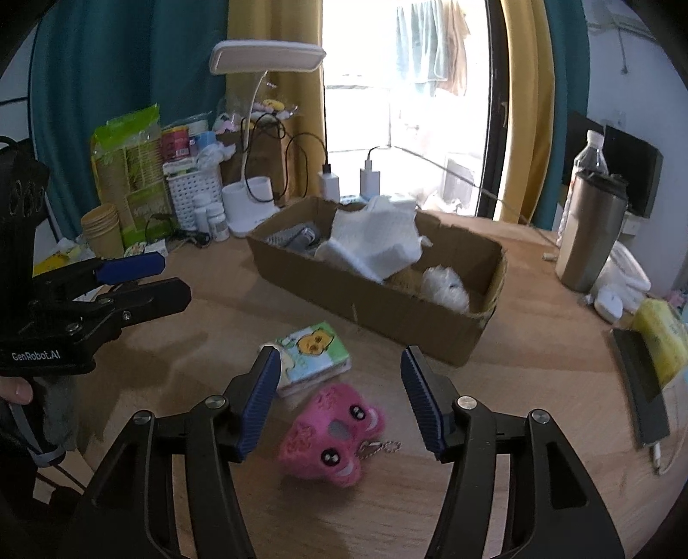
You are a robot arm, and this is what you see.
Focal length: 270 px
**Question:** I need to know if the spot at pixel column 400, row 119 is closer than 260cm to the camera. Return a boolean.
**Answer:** true

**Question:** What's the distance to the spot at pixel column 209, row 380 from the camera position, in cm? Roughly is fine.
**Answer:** 21cm, roughly.

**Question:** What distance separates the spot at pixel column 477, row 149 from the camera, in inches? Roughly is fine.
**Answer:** 54in, roughly.

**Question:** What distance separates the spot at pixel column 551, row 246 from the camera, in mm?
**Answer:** About 369mm.

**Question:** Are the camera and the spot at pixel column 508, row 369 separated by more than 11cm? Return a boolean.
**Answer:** true

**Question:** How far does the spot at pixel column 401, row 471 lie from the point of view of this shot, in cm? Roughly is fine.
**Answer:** Somewhere near 14cm.

